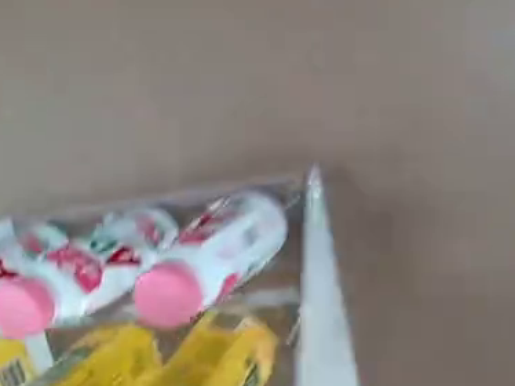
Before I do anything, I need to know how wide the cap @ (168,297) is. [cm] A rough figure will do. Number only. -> 4
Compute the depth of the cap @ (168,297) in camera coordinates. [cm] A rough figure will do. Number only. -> 33
